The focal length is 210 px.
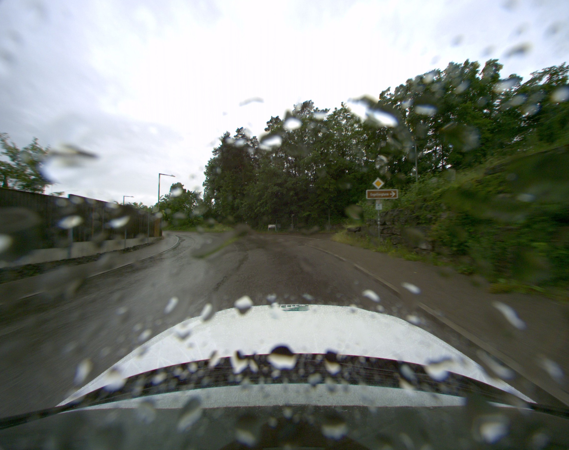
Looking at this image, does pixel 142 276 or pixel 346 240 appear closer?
pixel 142 276

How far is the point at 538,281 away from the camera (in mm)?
4052

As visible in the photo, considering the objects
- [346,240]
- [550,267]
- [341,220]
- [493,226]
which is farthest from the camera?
[341,220]

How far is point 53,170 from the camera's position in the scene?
788 cm

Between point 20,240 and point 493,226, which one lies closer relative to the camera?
point 493,226

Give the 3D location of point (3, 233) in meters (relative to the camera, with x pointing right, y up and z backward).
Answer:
(-9.02, -0.30, -6.74)

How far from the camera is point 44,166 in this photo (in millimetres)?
7489

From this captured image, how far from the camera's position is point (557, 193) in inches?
164

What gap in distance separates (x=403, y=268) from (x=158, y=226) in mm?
20159

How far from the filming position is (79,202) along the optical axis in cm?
930

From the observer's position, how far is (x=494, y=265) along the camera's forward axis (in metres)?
4.98

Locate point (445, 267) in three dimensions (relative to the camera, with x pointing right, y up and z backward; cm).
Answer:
(460, -128, -624)

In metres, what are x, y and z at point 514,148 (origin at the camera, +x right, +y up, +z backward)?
(6.69, 2.21, -6.32)

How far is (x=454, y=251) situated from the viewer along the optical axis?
603 centimetres

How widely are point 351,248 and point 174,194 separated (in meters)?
57.7

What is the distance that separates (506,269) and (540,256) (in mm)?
806

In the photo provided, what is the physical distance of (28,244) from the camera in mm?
7398

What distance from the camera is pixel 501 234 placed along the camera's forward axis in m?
4.94

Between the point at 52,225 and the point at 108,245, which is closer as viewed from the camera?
the point at 52,225

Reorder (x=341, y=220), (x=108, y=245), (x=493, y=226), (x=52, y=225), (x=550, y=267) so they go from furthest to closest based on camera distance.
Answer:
(x=341, y=220), (x=108, y=245), (x=52, y=225), (x=493, y=226), (x=550, y=267)

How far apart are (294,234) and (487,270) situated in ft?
76.0

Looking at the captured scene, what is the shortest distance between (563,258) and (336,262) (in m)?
5.44

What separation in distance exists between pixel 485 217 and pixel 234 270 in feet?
23.9
